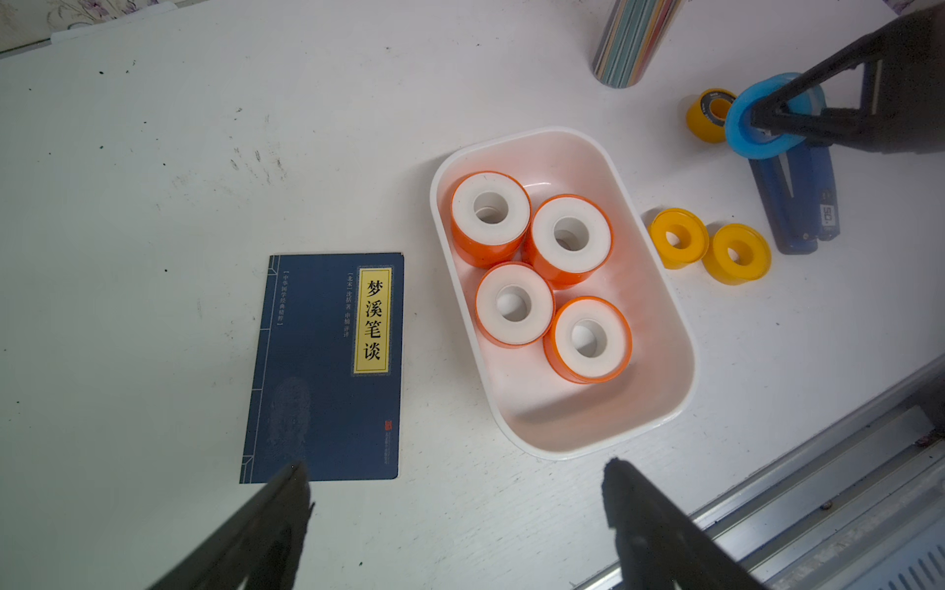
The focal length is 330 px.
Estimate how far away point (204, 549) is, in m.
0.07
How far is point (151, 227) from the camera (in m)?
0.33
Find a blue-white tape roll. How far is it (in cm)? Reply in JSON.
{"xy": [741, 134], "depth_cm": 27.4}
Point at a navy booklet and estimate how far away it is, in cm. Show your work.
Pixel: (327, 368)
Endpoints: (254, 365), (402, 370)
Span in pixels = sqrt((402 - 254)^2 + (370 - 365)^2) = 148 px
Actual span: about 12.8 cm
Distance = focal length * actual span / span in pixels = 330 * 12.8 / 148 = 28.5 cm
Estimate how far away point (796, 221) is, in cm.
33.0
